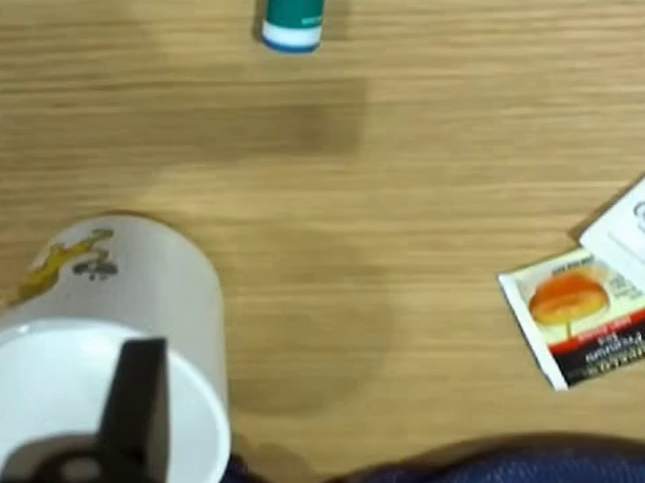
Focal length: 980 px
Question: Which one's nearer, the surface at column 565, row 326 or the mug cup at column 151, row 281?
Answer: The mug cup at column 151, row 281.

Question: The surface at column 51, row 96 closer than the surface at column 641, row 378? Return a boolean.
Answer: True

Question: How far from the camera would you say the surface at column 503, row 177 is, in cm? Round it.
Answer: 37 cm.

Question: What is the distance between the camera and the surface at column 385, row 208, in cm? Round it.
Answer: 38 cm.

Question: Between the mug cup at column 151, row 281 and the surface at column 641, row 378, what's the distance, in cm? Round it.
Answer: 22 cm.

